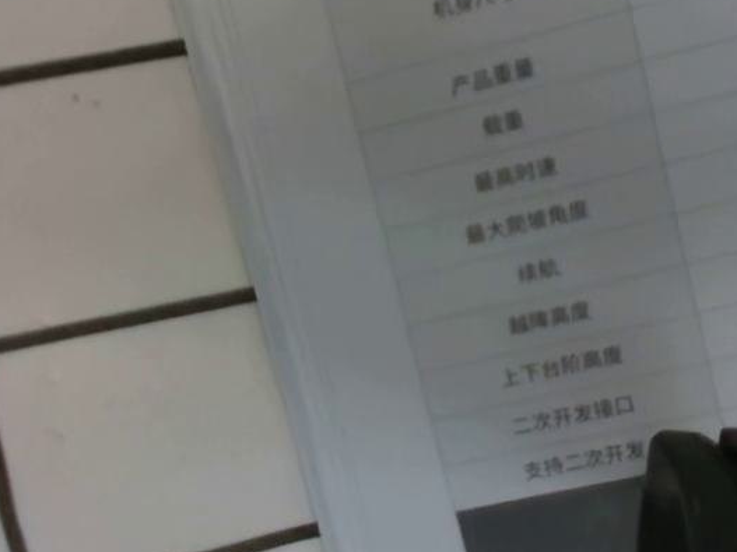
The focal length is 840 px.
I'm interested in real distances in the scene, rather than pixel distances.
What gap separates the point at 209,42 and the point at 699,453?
0.114 meters

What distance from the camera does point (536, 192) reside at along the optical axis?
0.164m

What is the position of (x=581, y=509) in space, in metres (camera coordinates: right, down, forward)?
(0.042, 0.046, 0.166)

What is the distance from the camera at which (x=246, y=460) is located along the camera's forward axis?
0.167 m

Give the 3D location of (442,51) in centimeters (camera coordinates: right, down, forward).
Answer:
(1.4, -4.3, 16.2)

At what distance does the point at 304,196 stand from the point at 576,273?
0.181 ft

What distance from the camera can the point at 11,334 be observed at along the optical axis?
0.535 ft

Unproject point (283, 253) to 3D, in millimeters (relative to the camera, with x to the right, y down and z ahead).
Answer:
(-17, -4, 165)

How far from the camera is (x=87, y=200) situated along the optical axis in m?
0.162

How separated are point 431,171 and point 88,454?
0.086m

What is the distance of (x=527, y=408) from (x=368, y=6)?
84mm

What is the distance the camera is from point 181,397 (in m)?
0.165

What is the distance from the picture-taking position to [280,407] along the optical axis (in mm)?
167

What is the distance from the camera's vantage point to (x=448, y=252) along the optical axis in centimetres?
16.4

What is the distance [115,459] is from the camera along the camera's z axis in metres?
0.165

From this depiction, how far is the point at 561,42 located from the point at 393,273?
5.5 centimetres

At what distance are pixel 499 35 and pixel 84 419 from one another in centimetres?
10.8

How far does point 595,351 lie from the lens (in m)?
0.166
